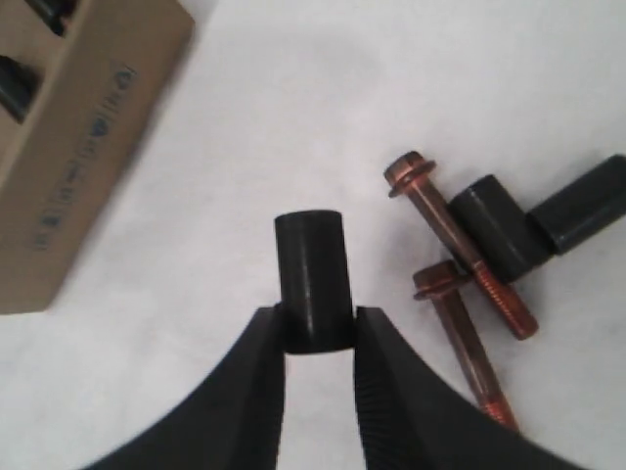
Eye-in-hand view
(1) Check if the black sleeve at (313, 279) is closer to camera than the point at (453, 245). Yes or no?
Solution: Yes.
(2) How far off is the loose bolt at (460, 338) from whoever took this picture? Round it. Say it as you would aloud.
Solution: Seventeen centimetres.
(3) Is the point at (263, 309) nearer the camera than the point at (185, 325), or is it the reverse?
Solution: The point at (263, 309).
(4) Can you tell how far the point at (111, 364) is from the camera? Round it. Say it as you would aloud.
Solution: Twenty-two centimetres.
(5) What is the distance between the camera and the point at (71, 179)? Round it. Say it as you would aloud.
Solution: Nineteen centimetres.
(6) In this image, is the point at (92, 338) over 14 centimetres away from the camera? Yes or no?
Solution: Yes.
(7) What distance separates the point at (240, 329) from the camera? Round it. Say it as you would aloud.
Solution: Twenty centimetres.
